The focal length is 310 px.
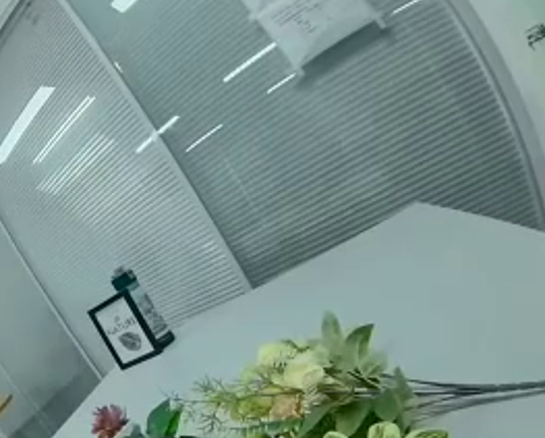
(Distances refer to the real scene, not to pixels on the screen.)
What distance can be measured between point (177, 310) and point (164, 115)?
0.808 m

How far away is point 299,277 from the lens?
31.33 inches

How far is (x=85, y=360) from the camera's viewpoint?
4.740 feet

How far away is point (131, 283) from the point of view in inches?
30.50

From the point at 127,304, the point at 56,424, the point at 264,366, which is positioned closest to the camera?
the point at 264,366

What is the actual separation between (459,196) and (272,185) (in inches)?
24.46

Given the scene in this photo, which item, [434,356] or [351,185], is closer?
[434,356]

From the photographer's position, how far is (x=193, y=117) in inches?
44.02

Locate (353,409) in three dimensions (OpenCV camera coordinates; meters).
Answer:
(0.070, 0.143, 0.220)

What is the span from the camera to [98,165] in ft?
3.946

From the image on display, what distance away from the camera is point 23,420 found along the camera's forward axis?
177.7cm

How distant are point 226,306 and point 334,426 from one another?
683 millimetres

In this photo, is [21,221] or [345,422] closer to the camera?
[345,422]

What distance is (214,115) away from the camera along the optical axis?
1106mm

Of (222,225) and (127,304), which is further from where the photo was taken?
(222,225)

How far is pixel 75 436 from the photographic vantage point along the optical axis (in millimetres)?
459

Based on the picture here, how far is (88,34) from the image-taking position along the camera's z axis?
3.572 feet

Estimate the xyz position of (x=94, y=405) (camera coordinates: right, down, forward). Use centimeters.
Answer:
(-41.6, 44.9, 58.2)

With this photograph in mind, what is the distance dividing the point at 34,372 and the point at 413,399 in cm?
239.9

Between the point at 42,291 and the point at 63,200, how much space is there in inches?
23.58

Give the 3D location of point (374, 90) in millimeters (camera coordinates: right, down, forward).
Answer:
(329, -407, 1020)

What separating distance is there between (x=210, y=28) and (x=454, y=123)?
850mm

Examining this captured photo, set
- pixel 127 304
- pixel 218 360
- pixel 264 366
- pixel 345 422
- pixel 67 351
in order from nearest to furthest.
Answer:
1. pixel 345 422
2. pixel 264 366
3. pixel 218 360
4. pixel 127 304
5. pixel 67 351
